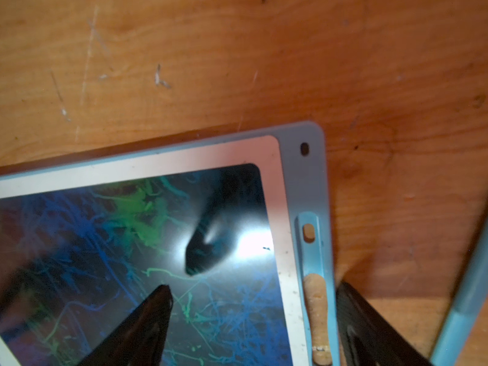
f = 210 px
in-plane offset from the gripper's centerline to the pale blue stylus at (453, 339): 86 millimetres right, 10 millimetres down
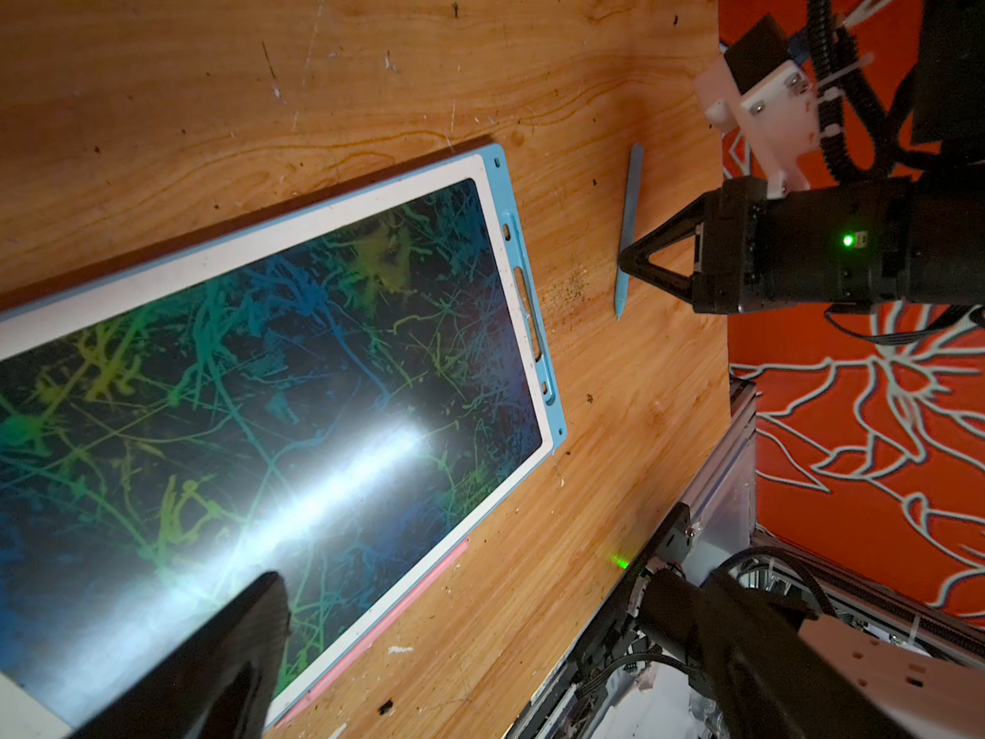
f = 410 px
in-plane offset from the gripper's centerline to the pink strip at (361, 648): 69 millimetres left, 139 millimetres down
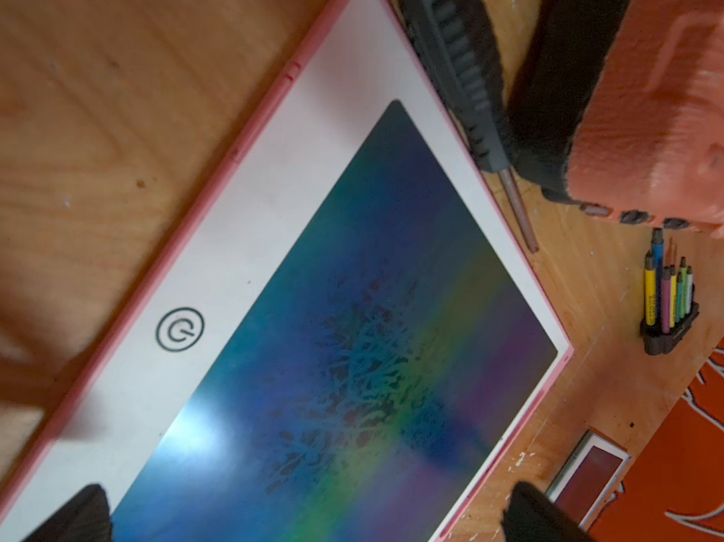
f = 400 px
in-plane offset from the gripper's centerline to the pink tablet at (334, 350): 10 millimetres right, 1 millimetre up
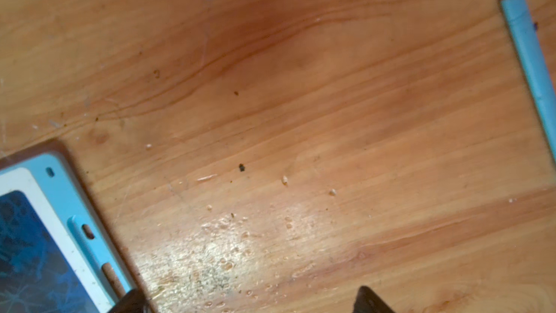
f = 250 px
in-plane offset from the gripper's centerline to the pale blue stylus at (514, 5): 123 millimetres right, 95 millimetres up
